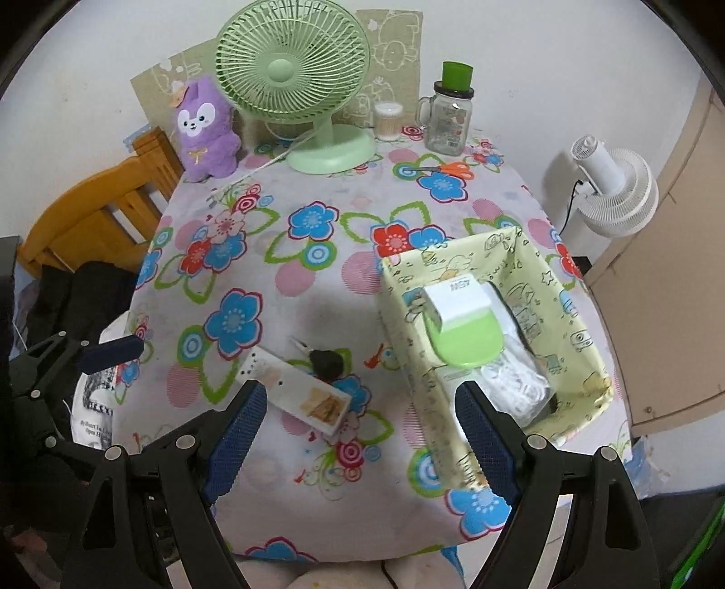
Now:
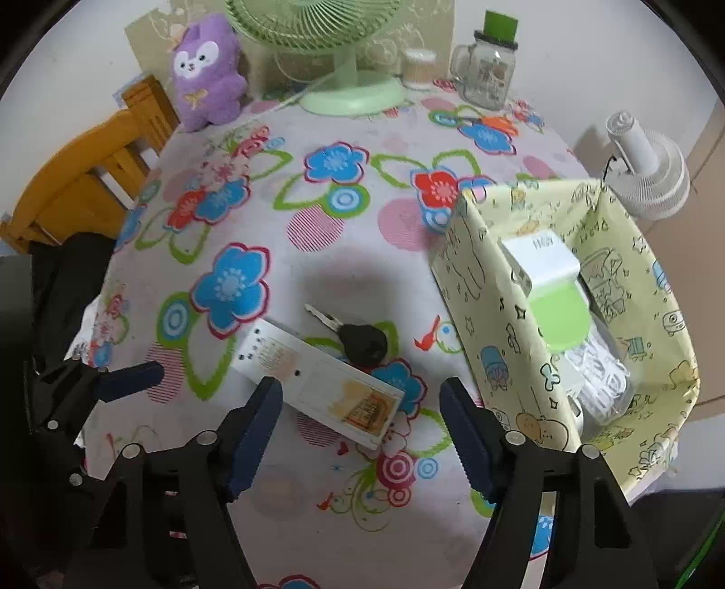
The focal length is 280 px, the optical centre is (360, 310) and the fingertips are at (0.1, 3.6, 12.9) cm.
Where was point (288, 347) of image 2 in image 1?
[275, 366]
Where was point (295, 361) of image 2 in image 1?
[279, 375]
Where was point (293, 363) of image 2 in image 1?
[277, 376]
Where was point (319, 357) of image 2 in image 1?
[294, 372]
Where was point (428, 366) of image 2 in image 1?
[374, 379]
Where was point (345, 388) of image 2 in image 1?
[311, 393]
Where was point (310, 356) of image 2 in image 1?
[288, 372]
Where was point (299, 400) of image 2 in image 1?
[280, 401]
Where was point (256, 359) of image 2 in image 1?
[253, 374]
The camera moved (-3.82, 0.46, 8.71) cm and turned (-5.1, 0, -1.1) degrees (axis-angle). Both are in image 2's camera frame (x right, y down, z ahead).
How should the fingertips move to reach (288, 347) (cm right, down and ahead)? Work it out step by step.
In image 1: (275, 366)
Lens distortion: too large to triangulate
Depth ≈ 19.1 cm
Right of the camera = (x - centre x) × depth / focal length = (288 - 360) × 19.1 / 280 = -4.9 cm
Down from the camera = (y - centre y) × depth / focal length = (347 - 310) × 19.1 / 280 = 2.5 cm
From the fingertips = (right, down, depth) - fingertips = (-4.9, 2.5, 19.1) - (0.1, 3.6, 12.9) = (-5.0, -1.1, 6.2) cm
Between the fingers? no
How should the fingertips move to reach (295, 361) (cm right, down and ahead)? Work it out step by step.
In image 1: (279, 375)
Lens distortion: too large to triangulate
Depth ≈ 18.7 cm
Right of the camera ≈ -4.5 cm
Down from the camera ≈ 3.5 cm
From the fingertips = (right, down, depth) - fingertips = (-4.5, 3.5, 18.7) - (0.1, 3.6, 12.9) = (-4.6, -0.1, 5.8) cm
Between the fingers? no
